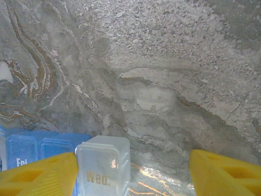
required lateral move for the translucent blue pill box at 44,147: Left.
